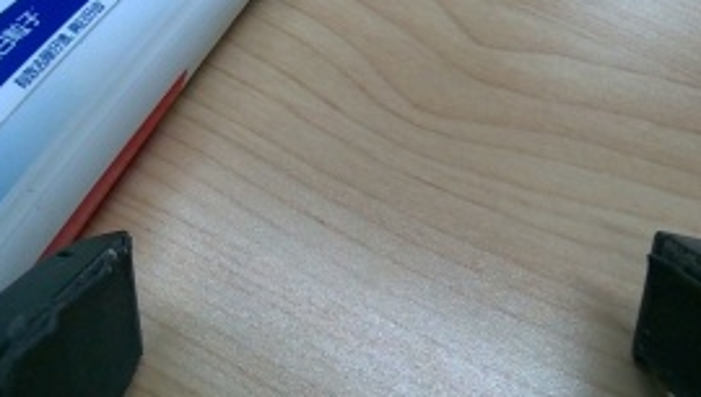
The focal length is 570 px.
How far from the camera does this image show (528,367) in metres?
0.099

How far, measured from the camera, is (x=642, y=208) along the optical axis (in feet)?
0.378

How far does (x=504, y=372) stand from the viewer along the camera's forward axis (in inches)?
3.88

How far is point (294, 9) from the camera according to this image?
14.2cm

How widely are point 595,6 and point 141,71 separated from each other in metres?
0.110

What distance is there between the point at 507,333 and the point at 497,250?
1.7 cm

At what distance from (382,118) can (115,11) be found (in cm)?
5.8

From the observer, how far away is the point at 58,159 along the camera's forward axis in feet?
0.307

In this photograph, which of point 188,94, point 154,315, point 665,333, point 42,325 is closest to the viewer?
point 42,325

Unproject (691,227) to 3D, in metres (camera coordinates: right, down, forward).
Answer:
(0.068, 0.006, 0.113)

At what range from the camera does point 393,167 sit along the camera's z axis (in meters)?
0.119

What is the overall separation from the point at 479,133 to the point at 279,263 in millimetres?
52

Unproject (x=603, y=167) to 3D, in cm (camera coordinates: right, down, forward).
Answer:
(5.3, -0.6, 12.0)

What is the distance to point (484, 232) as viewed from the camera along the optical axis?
112 mm

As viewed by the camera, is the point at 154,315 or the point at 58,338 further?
the point at 154,315

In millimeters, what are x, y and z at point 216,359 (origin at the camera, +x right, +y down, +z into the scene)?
(-24, 29, 99)

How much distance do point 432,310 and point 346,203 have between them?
0.027m

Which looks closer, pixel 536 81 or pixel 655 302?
pixel 655 302

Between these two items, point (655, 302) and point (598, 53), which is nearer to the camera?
point (655, 302)

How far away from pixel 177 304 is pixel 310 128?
4.7cm

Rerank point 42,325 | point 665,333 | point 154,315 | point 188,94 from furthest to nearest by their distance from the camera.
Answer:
point 188,94 > point 154,315 > point 665,333 > point 42,325

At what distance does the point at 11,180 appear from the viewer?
0.087 m

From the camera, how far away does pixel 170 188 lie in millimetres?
116
